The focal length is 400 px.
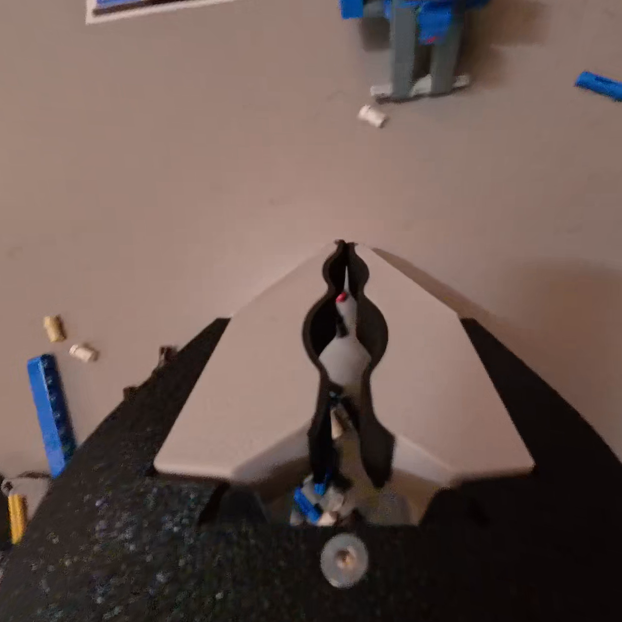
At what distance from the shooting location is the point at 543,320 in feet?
0.480

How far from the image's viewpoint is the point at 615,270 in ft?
0.456

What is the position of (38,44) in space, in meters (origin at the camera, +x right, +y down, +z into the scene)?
(-0.133, -0.134, 0.204)

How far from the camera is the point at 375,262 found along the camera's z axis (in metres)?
0.117

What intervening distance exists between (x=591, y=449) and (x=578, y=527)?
1.5cm

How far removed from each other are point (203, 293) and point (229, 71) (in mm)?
102

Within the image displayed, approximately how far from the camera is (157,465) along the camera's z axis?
6.9 cm

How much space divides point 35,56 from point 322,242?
0.575ft

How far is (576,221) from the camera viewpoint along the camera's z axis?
0.142m

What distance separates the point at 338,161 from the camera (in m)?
0.167

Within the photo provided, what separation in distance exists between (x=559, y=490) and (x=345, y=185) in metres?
0.136

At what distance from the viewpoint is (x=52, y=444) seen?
0.194m

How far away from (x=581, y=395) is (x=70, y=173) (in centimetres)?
24.6

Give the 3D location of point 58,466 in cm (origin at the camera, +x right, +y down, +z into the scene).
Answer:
(-10.9, 6.7, 19.3)

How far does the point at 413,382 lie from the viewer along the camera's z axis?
7.9 centimetres

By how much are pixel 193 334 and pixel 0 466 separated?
0.384 feet

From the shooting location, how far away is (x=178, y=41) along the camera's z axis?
0.607ft

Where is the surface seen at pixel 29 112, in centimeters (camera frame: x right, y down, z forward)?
(-13.7, -10.0, 20.6)
